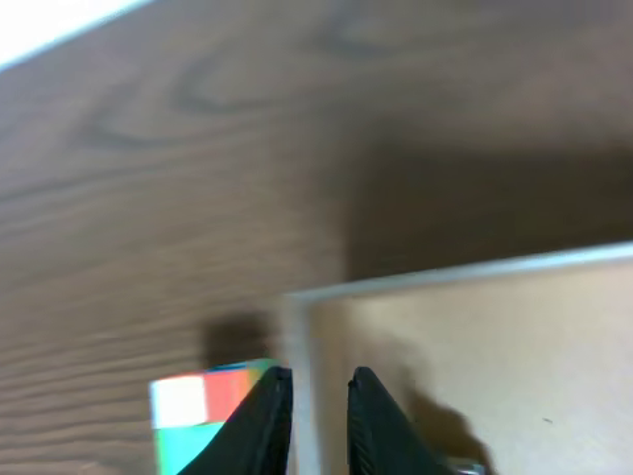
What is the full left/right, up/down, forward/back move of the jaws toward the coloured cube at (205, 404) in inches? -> The coloured cube at (205, 404) is 2.1in to the left, 3.9in down and 3.5in forward.
